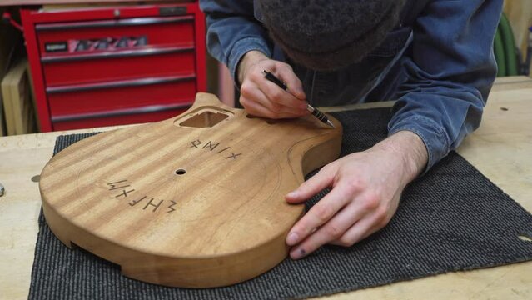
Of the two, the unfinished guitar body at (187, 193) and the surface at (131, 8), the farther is the surface at (131, 8).
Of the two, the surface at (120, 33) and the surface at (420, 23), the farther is the surface at (120, 33).
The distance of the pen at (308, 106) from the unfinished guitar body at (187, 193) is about 26.8 centimetres.
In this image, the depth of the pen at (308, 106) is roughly 115.4 centimetres.
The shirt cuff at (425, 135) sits 109.7 centimetres from the camera.
